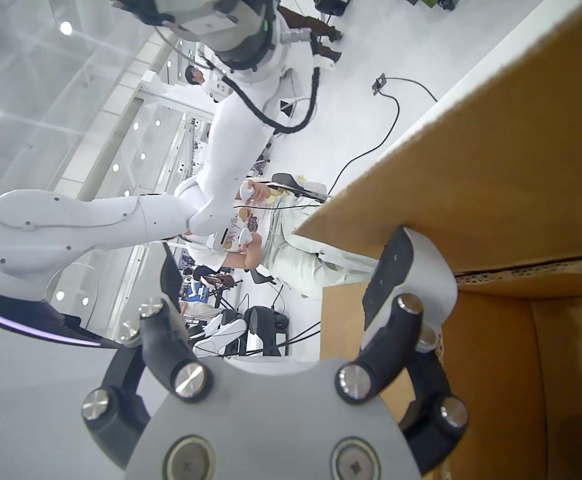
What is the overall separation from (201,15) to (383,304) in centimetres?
21.8

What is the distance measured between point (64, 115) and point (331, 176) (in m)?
5.019

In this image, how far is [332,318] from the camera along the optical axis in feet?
0.799

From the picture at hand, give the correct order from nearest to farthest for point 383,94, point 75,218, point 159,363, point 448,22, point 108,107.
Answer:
1. point 159,363
2. point 75,218
3. point 448,22
4. point 383,94
5. point 108,107

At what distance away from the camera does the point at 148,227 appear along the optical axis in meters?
0.371

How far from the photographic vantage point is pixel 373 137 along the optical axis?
144.0 cm

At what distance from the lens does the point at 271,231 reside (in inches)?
39.62

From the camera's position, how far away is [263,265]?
106.7 cm

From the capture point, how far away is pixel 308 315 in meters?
1.885

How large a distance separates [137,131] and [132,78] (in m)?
1.179

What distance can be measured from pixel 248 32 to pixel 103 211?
0.319 metres

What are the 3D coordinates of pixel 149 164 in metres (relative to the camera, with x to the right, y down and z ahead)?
(-2.917, -1.511, 4.754)

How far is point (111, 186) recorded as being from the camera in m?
4.367

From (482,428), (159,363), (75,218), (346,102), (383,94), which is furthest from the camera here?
(346,102)

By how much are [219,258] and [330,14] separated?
2.786 meters

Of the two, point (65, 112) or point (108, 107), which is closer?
point (65, 112)

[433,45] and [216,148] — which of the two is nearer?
[216,148]

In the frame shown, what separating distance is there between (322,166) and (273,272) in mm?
1333

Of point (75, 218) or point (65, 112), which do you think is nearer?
point (75, 218)

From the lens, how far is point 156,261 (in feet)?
0.333

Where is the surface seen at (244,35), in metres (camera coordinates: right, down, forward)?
(-0.030, -0.167, 0.175)

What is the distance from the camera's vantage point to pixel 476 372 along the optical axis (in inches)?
5.90

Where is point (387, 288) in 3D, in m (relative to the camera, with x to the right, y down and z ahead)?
(0.041, 0.022, 0.081)
